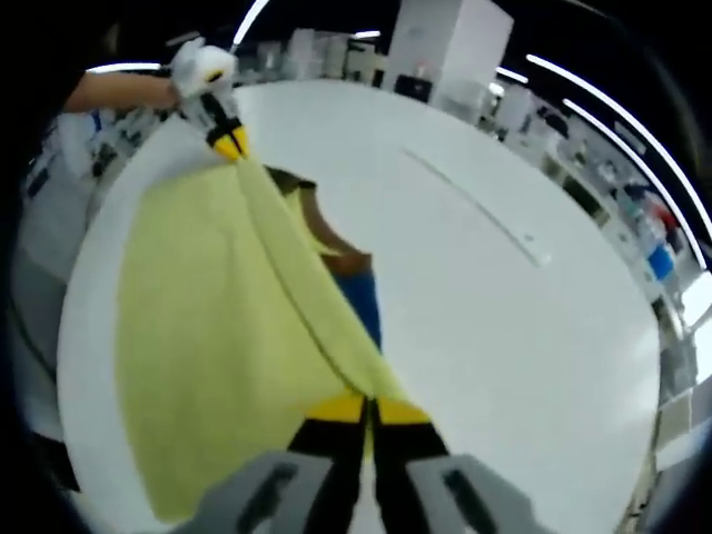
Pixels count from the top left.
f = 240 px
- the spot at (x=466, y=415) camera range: 12.5 centimetres
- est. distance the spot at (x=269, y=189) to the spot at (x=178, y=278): 12.4 centimetres
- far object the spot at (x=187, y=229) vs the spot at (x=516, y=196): the spot at (x=516, y=196)
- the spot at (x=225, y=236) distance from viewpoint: 17.5 centimetres
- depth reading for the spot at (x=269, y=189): 20.8 centimetres
